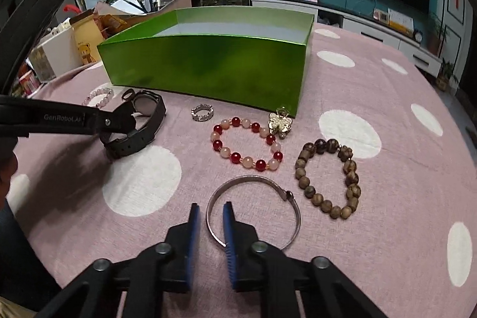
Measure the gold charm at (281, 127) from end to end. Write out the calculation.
Actual size ≈ 2.1 cm
Edge pixels: (274, 113), (286, 135)
Apparent size = √((286 − 274)² + (135 − 113)²) = 25 px
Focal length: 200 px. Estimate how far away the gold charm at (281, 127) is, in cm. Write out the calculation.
Depth = focal length × actual size / apparent size = 200 × 2.1 / 25 = 16.8 cm
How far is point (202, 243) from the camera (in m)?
0.117
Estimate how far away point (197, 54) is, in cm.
17.6
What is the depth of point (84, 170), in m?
0.169
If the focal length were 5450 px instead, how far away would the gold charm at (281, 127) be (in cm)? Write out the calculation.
Depth = focal length × actual size / apparent size = 5450 × 2.1 / 25 = 457.8 cm
